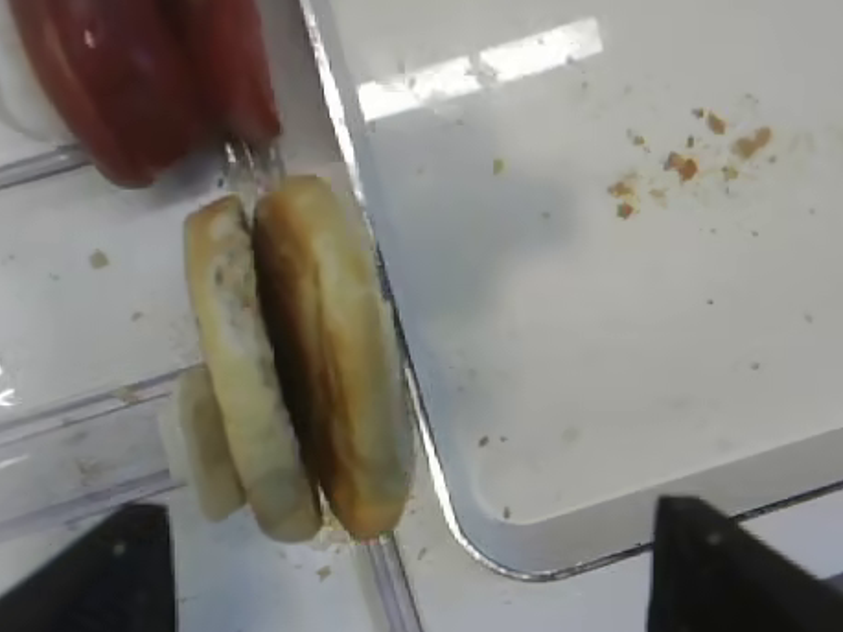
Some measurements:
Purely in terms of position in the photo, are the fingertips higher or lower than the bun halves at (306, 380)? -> lower
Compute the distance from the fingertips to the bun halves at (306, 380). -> 3.7 inches
